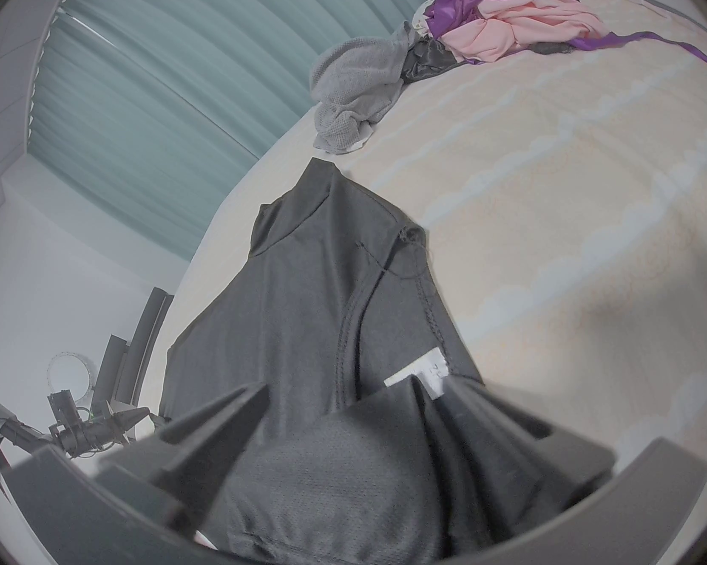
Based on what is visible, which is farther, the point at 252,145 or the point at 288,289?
the point at 252,145

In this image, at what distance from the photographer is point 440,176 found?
14.6cm

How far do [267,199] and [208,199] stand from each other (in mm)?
1684

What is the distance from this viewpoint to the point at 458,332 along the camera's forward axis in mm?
96

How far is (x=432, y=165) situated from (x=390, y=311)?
12.1cm

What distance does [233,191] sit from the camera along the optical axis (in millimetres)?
1118

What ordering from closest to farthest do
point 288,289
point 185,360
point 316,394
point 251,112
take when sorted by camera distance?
point 316,394 < point 288,289 < point 185,360 < point 251,112

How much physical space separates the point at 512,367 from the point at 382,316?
7.1 cm

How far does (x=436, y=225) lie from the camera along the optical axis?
0.130 m

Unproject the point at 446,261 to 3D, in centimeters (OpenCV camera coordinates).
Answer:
(5.1, -1.2, 11.6)

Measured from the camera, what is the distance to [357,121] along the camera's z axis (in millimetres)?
244

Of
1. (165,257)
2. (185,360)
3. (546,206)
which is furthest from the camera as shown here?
(165,257)

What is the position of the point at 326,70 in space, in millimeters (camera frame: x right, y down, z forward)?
(-41, -335, 260)

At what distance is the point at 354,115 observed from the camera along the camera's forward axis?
236mm

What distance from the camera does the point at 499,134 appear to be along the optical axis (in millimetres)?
126

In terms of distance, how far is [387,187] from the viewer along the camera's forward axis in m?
0.179

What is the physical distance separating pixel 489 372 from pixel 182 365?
0.465m

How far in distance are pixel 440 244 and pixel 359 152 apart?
0.626 feet

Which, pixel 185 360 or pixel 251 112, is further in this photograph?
pixel 251 112

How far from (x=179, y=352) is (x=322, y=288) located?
419mm

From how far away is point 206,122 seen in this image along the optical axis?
1105 mm

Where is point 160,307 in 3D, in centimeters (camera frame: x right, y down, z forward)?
(-192.8, 27.2, 176.1)

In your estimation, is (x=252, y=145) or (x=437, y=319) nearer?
(x=437, y=319)
